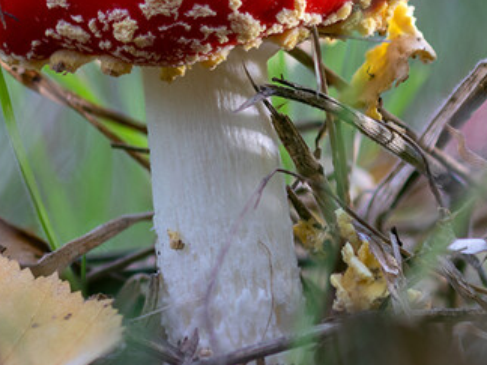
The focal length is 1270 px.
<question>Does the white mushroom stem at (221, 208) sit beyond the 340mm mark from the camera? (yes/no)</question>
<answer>no</answer>
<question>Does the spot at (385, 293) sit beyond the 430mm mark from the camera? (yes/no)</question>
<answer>no</answer>
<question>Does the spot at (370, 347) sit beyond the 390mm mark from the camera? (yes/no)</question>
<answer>no</answer>
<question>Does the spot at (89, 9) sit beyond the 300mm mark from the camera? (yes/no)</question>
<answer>no</answer>
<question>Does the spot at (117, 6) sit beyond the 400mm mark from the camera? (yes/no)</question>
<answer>no</answer>
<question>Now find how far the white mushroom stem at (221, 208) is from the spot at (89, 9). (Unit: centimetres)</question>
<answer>4.6cm</answer>
